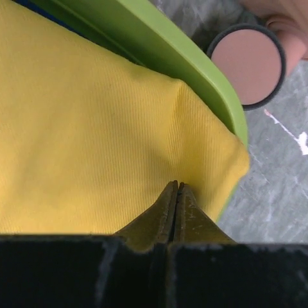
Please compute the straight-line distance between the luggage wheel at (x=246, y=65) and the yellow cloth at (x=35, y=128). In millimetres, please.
125 millimetres
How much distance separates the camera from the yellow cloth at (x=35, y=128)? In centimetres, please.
13 centimetres
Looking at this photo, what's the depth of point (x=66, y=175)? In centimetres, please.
14 centimetres
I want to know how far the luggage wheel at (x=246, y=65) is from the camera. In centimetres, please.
17 centimetres
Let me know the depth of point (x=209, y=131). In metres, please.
0.13 metres
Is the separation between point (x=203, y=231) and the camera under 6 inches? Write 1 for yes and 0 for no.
1
